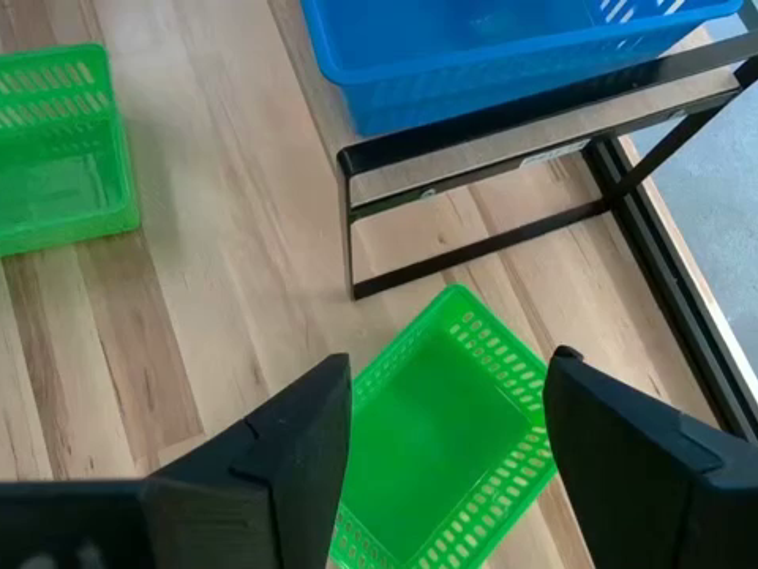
Ignoring left-right and up-down, how far ahead of the fingers along the gripper's axis is the green basket at [8, 163]? In mm, please. Roughly is fine.
257 mm
How far should you strafe to line up with the green basket at [8, 163]? In mm, please. Roughly is fine.
left: 281 mm
If I want the jaws centered on the blue basket at [472, 65] vertically in the wrist view, how far up or down do I go? In mm, please. Roughly is fine.
up: 65 mm
How far to go forward till I'm level with the blue basket at [472, 65]? In mm, please. Roughly is fine.
92 mm
Give the horizontal offset in the image from the fingertips to the blue basket at [472, 65]. In mm, please. Roughly is fine.
right: 13 mm
